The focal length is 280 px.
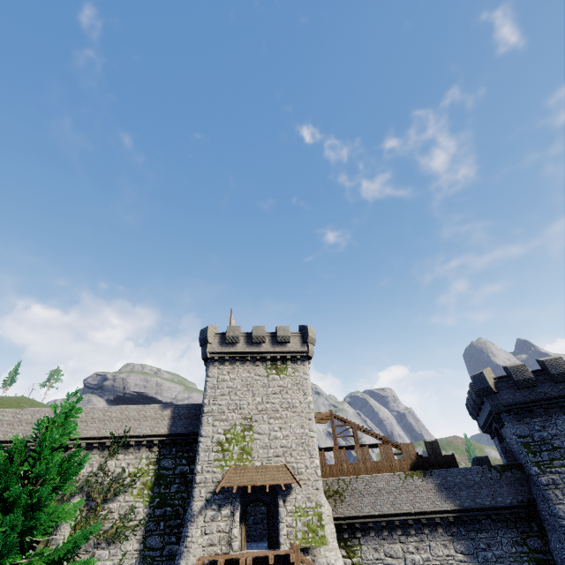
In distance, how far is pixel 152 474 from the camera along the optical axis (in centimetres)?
2375

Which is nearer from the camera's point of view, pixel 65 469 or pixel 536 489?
pixel 65 469

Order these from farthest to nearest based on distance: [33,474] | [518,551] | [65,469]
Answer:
[518,551] → [65,469] → [33,474]

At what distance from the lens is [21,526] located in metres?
6.74

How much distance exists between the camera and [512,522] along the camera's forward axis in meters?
20.9

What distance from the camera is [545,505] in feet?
64.8

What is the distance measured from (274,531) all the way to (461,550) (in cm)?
1361

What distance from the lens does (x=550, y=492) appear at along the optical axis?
19766mm

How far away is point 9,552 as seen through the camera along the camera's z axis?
636cm

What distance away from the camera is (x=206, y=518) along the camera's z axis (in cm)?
2003

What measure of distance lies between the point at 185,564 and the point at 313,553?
8.53 meters

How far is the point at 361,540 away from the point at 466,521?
313 inches

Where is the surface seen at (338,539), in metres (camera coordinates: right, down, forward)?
(4.34, 19.94, 21.89)

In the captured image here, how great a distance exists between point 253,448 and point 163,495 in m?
8.23

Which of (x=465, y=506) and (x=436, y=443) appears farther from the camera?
(x=436, y=443)

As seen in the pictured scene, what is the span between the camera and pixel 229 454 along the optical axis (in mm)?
22609

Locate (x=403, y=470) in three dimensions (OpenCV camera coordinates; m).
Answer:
(10.20, 15.95, 23.91)

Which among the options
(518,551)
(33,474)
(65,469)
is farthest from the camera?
(518,551)

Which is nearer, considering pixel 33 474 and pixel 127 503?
pixel 33 474

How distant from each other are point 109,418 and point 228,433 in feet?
37.1

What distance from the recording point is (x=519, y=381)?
23.1m

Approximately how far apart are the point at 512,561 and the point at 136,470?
2888 cm

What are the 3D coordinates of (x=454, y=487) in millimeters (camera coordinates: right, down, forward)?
(13514, 16155, 22234)
